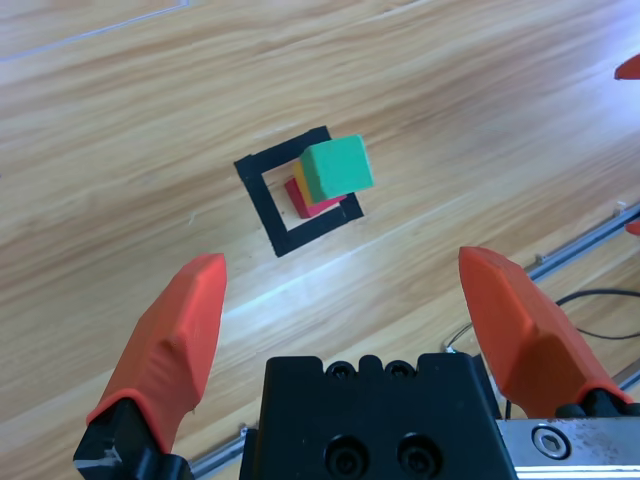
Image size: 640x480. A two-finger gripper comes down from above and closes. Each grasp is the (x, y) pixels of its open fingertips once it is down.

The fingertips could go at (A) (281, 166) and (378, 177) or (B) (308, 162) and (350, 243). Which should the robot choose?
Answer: A

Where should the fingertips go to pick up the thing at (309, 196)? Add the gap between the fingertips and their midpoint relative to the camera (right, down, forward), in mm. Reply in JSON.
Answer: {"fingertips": [[326, 137], [337, 207]], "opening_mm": 59, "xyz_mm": [11, -59, 330]}

